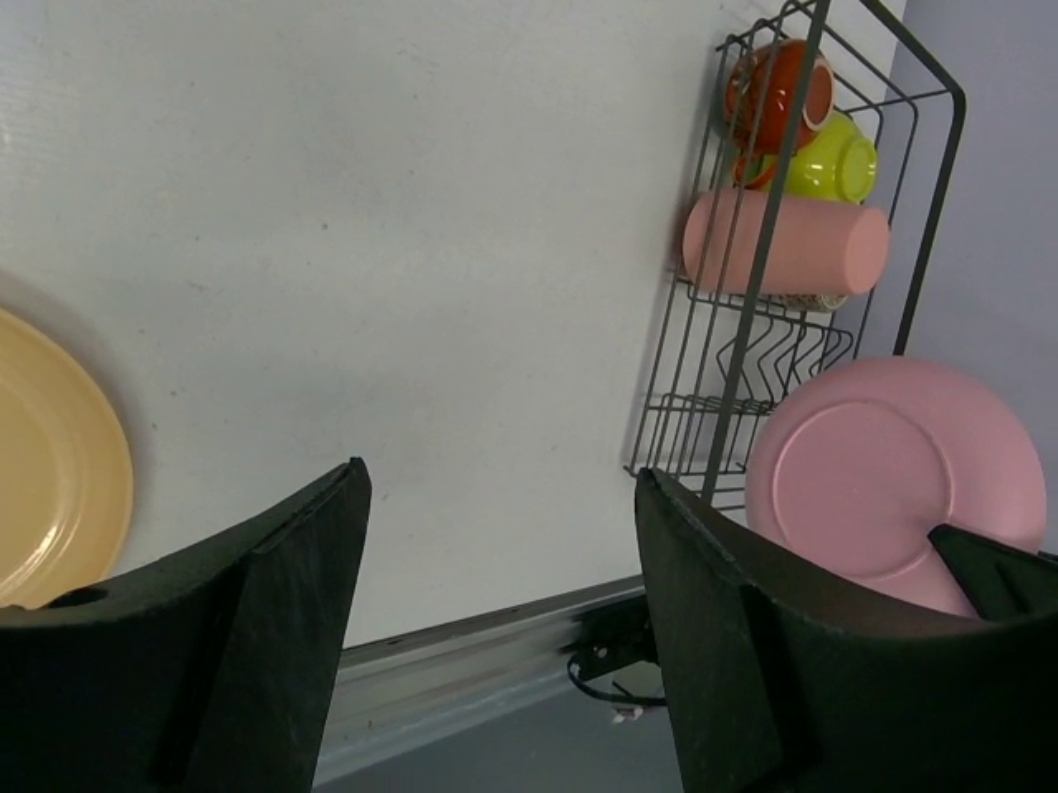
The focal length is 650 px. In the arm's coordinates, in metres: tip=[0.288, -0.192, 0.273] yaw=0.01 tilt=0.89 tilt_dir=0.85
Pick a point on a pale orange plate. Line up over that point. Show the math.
Pale orange plate: at (63, 446)
Where the gripper would land: (211, 331)
Error right in the image ≈ -0.074 m
Error up in the image ≈ -0.048 m
Image right, in the arm's axes = (cos(yaw), sin(yaw)) = (cos(0.01), sin(0.01)) = (1.000, 0.010)
Image up, in the arm's axes = (-sin(yaw), cos(yaw)) = (-0.010, 1.000)
Move = error right × image right + error up × image up = -0.074 × (1.000, 0.010) + (-0.048) × (-0.010, 1.000) = (-0.074, -0.049) m
Goal = tip + move = (0.288, -0.192) + (-0.074, -0.049) = (0.214, -0.241) m
Length of the move = √((-0.074)² + (-0.049)²) = 0.089 m
Lined up already (within 0.02 m)? 0.089 ≥ 0.02, so no
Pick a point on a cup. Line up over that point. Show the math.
Cup: at (829, 248)
Where the gripper would land: (211, 331)
Error right in the image ≈ 0.359 m
Error up in the image ≈ 0.041 m
Image right, in the arm's axes = (cos(yaw), sin(yaw)) = (cos(0.01), sin(0.01)) = (1.000, 0.010)
Image up, in the arm's axes = (-sin(yaw), cos(yaw)) = (-0.010, 1.000)
Move = error right × image right + error up × image up = 0.359 × (1.000, 0.010) + 0.041 × (-0.010, 1.000) = (0.359, 0.045) m
Goal = tip + move = (0.288, -0.192) + (0.359, 0.045) = (0.647, -0.147) m
Length of the move = √(0.359² + 0.045²) = 0.362 m
Lined up already (within 0.02 m)? 0.362 ≥ 0.02, so no
